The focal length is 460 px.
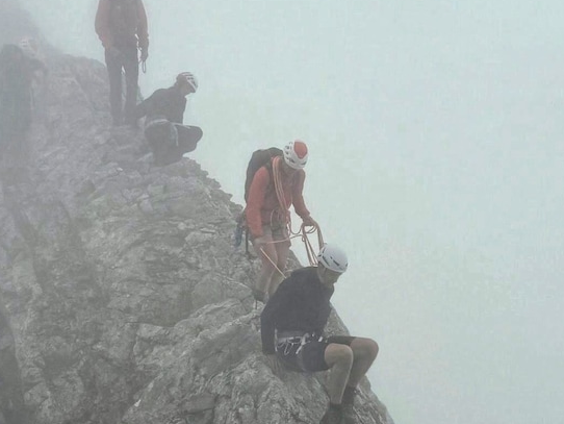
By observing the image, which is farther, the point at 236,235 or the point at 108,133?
the point at 108,133

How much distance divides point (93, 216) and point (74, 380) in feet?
24.3

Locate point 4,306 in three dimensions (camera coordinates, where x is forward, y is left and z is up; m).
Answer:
(14.46, 9.11, -3.11)

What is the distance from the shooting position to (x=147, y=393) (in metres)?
10.9

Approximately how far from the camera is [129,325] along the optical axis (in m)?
13.1

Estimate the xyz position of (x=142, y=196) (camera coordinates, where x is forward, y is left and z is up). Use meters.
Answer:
(18.25, 5.62, 0.62)

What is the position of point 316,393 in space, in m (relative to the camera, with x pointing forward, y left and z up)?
(10.04, -0.74, -3.94)

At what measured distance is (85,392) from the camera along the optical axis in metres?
11.6

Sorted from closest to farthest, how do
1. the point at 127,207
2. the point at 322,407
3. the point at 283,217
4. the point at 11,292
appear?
the point at 322,407 → the point at 283,217 → the point at 11,292 → the point at 127,207

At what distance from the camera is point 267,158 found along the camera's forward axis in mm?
11900

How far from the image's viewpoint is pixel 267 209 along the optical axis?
39.9ft

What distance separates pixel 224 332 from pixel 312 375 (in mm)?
2389

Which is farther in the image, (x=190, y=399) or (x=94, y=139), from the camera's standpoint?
(x=94, y=139)

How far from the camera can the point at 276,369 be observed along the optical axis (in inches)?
392

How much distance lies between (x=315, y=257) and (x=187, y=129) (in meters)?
11.6

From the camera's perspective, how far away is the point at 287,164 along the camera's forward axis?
11.5m

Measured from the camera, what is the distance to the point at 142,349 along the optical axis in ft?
40.5

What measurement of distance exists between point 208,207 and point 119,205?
3.62 m

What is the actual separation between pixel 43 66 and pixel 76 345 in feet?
54.1

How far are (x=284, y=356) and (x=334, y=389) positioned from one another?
1203 mm

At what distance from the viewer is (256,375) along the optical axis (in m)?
9.92

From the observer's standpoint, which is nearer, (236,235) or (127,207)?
(236,235)

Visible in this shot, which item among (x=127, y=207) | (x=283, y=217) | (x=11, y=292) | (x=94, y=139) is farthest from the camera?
(x=94, y=139)
